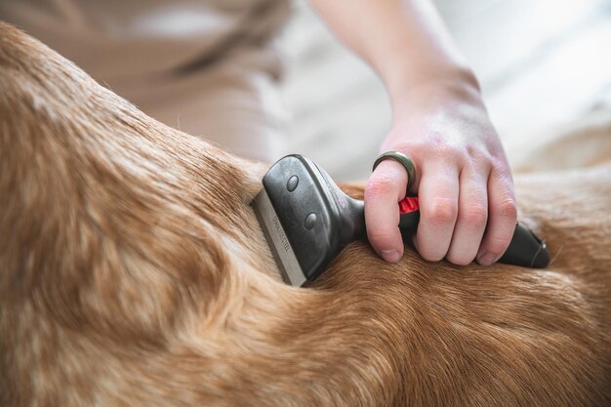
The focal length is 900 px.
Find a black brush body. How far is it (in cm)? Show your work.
Position in the image: (338, 222)
Opposite edges: (253, 204), (549, 257)
Apparent size = sqrt((549 - 253)^2 + (257 - 204)^2) = 301 px
True size ≈ 16.0 cm
Depth = focal length * true size / apparent size = 900 * 16.0 / 301 = 47.8 cm
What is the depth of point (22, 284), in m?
0.425
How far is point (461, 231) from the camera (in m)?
0.513
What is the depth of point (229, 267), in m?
0.451
